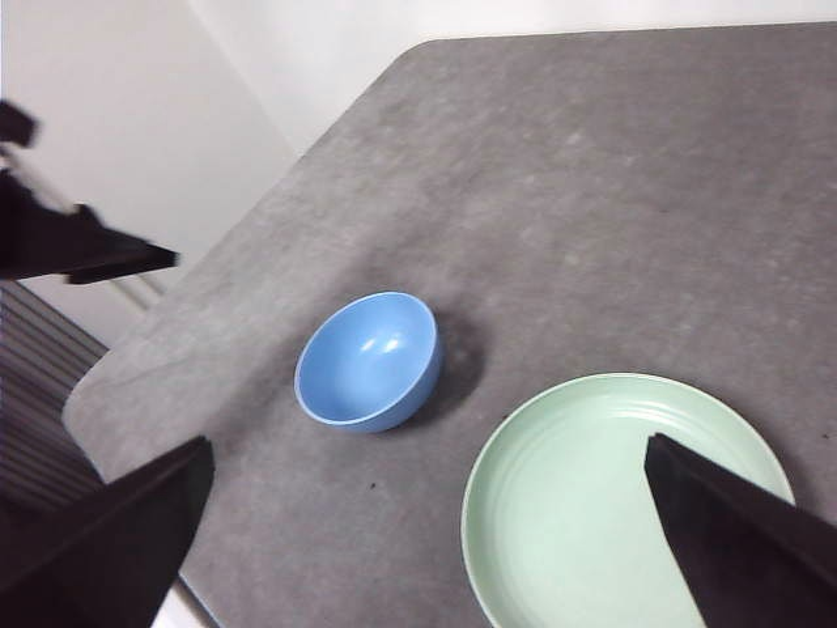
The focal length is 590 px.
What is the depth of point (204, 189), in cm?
127.2
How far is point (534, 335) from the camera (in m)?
0.509
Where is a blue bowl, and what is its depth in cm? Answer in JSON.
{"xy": [368, 366], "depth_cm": 55.2}
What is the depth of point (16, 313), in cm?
107.6
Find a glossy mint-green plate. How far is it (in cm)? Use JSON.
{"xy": [565, 548], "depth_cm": 38.5}
